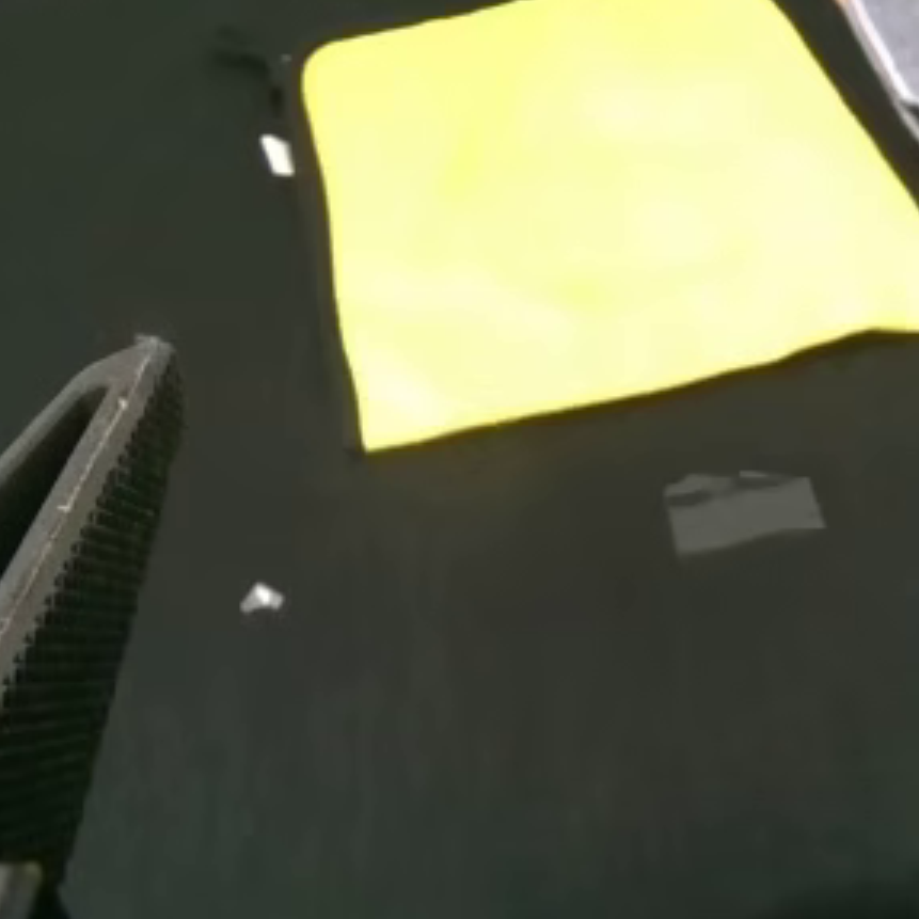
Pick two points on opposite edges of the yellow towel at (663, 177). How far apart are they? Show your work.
Actual size ~ 26.8 cm
Endpoints: (330, 254), (861, 133)
Apparent size = sqrt((861 - 330)**2 + (254 - 133)**2) = 545 px
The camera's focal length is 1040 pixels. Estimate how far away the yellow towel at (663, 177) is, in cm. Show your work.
Distance from the camera = focal length * actual size / apparent size = 1040 * 26.8 / 545 = 51.1 cm
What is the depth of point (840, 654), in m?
0.378
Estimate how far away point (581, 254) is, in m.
0.490
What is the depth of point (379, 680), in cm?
38.2
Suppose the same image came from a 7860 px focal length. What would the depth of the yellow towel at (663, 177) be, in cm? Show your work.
Distance from the camera = focal length * actual size / apparent size = 7860 * 26.8 / 545 = 386.5 cm
